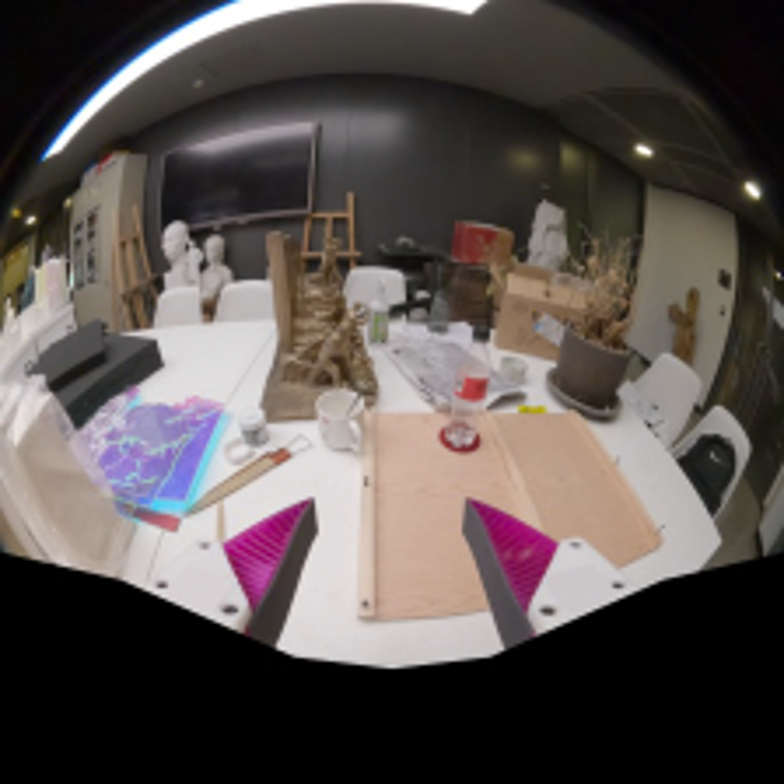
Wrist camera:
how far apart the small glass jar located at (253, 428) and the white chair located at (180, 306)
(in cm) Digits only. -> 154.1
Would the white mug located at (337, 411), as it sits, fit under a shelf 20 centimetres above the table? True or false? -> true
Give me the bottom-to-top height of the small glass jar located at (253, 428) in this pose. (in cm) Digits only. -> 5.8
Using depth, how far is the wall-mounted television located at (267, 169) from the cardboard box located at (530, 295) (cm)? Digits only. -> 216.2
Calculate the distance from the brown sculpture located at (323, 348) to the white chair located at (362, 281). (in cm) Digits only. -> 130.0
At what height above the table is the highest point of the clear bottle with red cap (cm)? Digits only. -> 21.2
